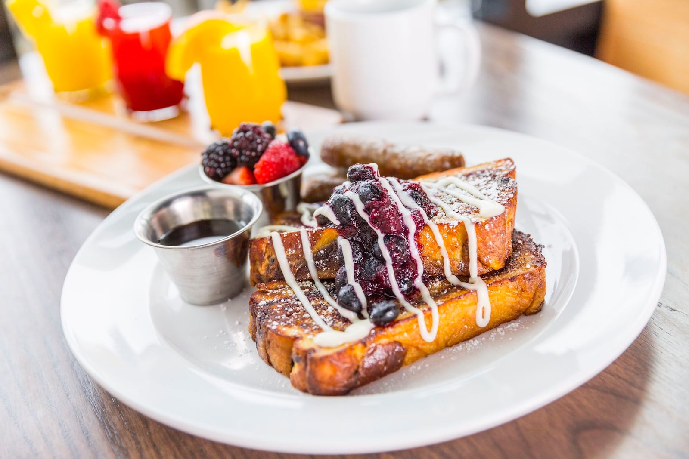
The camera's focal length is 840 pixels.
Looking at the stainless steel cup @ (204, 259) and the yellow juice glass @ (230, 69), what sits nearer the lens is the stainless steel cup.
Looking at the strawberry @ (277, 162) and the french toast slice @ (391, 338), what sits nearer the lens is the french toast slice.
Looking at pixel (149, 334) and the browned sausage @ (389, 156), what sits nearer the lens is pixel (149, 334).
Looking at pixel (687, 53) and pixel (231, 267), what sits nearer the lens is pixel (231, 267).
Looking at pixel (78, 23) and the mixed berry cup @ (259, 166), what sits nearer the lens is the mixed berry cup @ (259, 166).
